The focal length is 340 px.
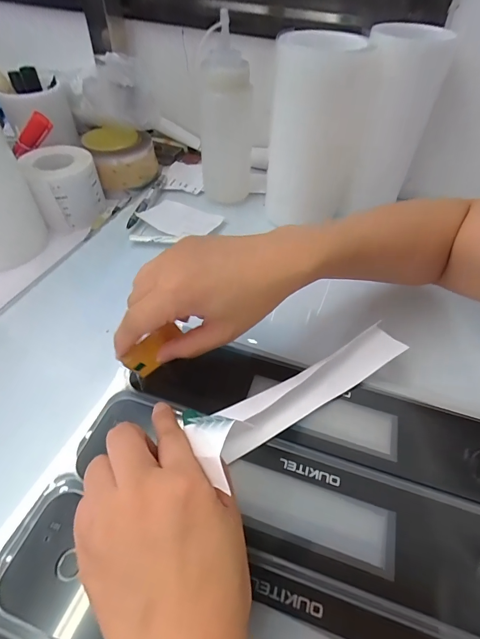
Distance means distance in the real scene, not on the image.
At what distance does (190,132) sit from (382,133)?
0.314 m

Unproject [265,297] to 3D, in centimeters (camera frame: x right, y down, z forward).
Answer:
(1.8, -1.5, 23.6)

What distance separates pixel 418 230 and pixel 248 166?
0.339 meters

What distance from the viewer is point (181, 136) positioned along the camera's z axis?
1.951 feet

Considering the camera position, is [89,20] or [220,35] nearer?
[220,35]

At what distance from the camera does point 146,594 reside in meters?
0.157

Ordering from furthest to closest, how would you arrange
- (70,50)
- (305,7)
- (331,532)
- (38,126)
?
(70,50)
(38,126)
(305,7)
(331,532)

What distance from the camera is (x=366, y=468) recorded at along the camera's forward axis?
0.242 meters

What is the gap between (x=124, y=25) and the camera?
1.649 ft

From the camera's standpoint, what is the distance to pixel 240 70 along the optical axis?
1.352 ft

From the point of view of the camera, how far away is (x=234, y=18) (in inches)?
18.44

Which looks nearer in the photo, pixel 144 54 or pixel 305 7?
pixel 305 7

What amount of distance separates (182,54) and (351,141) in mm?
305

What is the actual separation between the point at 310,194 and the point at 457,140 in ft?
0.772

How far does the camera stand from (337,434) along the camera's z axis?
259 millimetres

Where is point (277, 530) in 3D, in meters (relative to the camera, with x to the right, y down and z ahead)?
(0.024, 0.135, 0.218)

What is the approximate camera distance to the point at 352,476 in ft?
0.778

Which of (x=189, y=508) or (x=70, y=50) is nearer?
(x=189, y=508)

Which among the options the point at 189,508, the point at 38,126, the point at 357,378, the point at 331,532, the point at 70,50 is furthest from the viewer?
the point at 70,50

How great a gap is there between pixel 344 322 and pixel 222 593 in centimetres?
30.5

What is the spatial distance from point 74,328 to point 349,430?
0.402 m

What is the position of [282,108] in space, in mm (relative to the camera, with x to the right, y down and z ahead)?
(56, -278, 447)

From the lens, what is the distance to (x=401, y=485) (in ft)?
0.768
